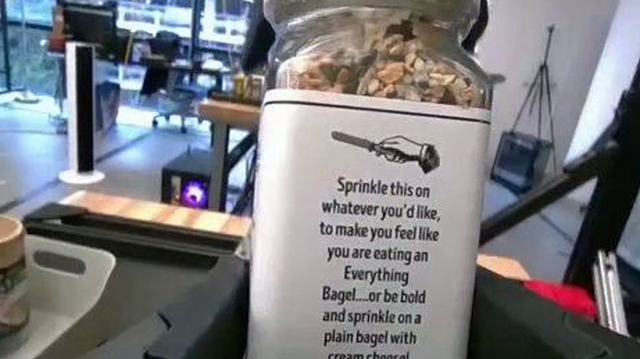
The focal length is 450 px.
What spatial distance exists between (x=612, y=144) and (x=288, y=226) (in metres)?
0.549

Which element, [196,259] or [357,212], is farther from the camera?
[196,259]

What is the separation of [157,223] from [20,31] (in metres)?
4.278

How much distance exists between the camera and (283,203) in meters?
0.079

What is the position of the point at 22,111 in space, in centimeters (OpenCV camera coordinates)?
(-264.7, -60.6, 389.0)

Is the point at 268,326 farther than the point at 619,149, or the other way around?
the point at 619,149

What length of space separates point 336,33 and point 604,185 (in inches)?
21.73

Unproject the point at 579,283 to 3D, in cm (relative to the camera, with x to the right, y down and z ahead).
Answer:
(32.3, 13.0, 56.5)

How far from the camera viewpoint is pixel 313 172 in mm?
79

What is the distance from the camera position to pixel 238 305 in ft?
0.278

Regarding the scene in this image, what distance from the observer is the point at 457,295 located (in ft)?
0.267

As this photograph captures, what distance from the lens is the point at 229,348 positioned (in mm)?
81

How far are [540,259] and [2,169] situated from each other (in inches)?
140.57

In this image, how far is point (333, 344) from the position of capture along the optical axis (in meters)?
0.081

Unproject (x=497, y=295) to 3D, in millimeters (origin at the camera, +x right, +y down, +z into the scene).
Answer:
(32, 21, 81)

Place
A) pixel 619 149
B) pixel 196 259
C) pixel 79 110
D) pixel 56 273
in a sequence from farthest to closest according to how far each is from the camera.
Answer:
pixel 79 110 → pixel 196 259 → pixel 619 149 → pixel 56 273

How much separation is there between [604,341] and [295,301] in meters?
0.048

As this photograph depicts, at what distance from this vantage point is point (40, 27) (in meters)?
3.901

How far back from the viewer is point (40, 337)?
40.0cm

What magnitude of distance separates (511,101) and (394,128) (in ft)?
15.223

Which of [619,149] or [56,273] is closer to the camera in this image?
[56,273]

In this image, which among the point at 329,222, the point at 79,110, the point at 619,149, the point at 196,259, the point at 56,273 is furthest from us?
the point at 79,110

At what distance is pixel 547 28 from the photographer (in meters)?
4.169
